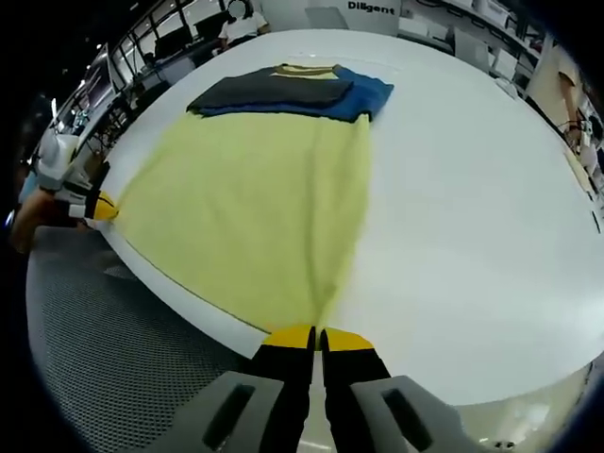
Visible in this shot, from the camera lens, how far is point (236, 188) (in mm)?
183

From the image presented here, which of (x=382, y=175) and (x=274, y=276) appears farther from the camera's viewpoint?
(x=382, y=175)

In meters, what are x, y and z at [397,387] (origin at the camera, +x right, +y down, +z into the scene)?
(0.030, 0.053, 0.050)

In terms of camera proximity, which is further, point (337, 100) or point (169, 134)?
point (169, 134)

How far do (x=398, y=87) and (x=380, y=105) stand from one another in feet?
0.384

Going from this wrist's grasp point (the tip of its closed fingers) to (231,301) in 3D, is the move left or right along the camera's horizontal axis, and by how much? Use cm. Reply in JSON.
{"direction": "left", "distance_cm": 7.5}

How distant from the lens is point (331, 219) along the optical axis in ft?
0.509

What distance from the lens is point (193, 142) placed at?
0.228 metres

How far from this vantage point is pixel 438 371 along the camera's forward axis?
110mm

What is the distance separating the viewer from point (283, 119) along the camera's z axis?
22.2 centimetres

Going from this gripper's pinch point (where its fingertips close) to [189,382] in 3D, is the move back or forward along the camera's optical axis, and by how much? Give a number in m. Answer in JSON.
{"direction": "back", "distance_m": 0.021}

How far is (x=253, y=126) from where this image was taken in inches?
8.77

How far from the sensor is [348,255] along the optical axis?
0.148 meters

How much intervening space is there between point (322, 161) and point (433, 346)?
0.635 feet

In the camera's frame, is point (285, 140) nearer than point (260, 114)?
Yes

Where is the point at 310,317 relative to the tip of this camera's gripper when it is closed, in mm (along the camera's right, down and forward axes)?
(-12, 1, 2)

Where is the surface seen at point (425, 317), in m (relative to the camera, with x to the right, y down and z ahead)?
(0.088, 0.064, 0.129)

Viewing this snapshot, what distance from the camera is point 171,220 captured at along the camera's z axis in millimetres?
181

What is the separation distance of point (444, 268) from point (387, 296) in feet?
0.191

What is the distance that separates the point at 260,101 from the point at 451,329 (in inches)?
14.09

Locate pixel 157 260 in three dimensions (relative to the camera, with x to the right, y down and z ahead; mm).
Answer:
(-167, 26, 165)

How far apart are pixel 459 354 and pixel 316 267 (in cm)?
14.7

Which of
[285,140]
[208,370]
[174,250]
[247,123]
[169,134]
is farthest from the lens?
[169,134]

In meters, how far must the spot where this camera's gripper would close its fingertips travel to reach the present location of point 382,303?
0.043

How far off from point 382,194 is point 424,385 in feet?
0.563

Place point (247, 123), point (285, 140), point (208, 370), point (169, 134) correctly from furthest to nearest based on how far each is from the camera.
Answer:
point (169, 134), point (247, 123), point (285, 140), point (208, 370)

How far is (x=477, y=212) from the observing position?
0.517 ft
